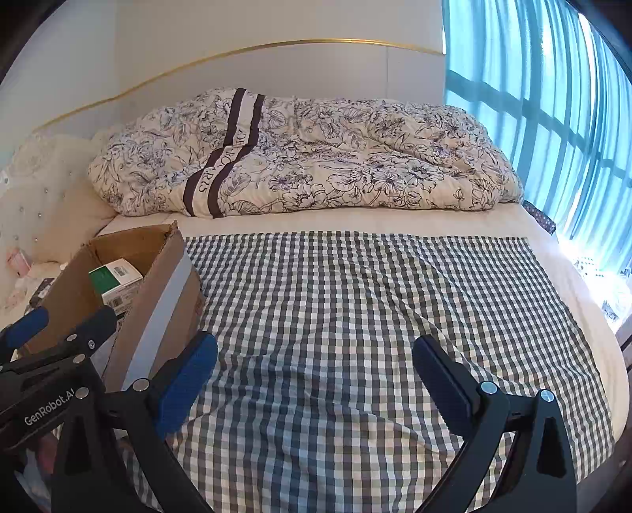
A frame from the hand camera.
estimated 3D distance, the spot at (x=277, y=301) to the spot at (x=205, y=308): 12.4 cm.
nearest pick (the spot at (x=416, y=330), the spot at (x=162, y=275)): The spot at (x=162, y=275).
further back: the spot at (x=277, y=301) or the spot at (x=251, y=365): The spot at (x=277, y=301).
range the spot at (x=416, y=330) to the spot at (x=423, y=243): 21.4 cm.
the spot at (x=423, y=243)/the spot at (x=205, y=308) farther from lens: The spot at (x=423, y=243).
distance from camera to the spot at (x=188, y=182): 61.8 cm.
